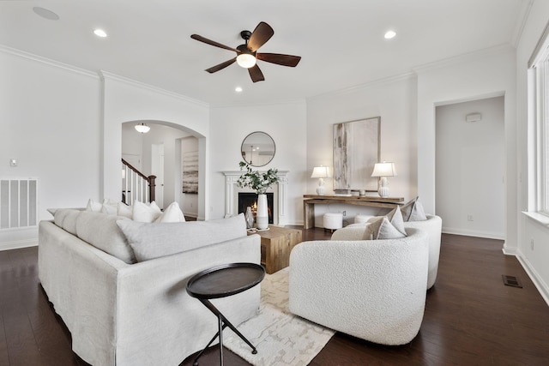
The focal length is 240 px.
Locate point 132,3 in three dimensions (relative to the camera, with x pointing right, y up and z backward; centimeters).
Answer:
(-150, 190, -257)

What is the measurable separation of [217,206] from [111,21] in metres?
4.05

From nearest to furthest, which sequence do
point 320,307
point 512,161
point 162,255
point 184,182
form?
point 162,255
point 320,307
point 512,161
point 184,182

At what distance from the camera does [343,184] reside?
496cm

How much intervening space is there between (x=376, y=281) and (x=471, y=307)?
3.80 feet

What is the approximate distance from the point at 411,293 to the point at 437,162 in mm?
4033

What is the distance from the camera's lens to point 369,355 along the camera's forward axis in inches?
55.2

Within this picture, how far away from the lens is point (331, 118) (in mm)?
5215

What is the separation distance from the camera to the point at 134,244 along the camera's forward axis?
125 centimetres

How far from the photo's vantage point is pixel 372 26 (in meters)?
2.95

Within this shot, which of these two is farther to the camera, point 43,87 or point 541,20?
point 43,87

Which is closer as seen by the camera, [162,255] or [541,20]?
[162,255]

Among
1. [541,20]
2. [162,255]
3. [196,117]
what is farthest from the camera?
[196,117]

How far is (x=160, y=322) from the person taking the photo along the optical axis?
1218 mm

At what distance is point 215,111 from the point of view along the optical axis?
237 inches

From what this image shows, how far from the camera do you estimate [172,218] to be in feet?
5.37

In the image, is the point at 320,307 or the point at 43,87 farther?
the point at 43,87

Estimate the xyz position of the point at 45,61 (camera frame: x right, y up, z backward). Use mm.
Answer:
(-3503, 1860, -3721)

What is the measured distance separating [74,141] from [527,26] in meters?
6.37

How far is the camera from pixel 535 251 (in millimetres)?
2459

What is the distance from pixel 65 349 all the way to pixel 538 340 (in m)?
2.89

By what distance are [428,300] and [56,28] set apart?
5039mm

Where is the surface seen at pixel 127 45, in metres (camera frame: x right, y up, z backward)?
(-2.04, 1.91, -3.38)
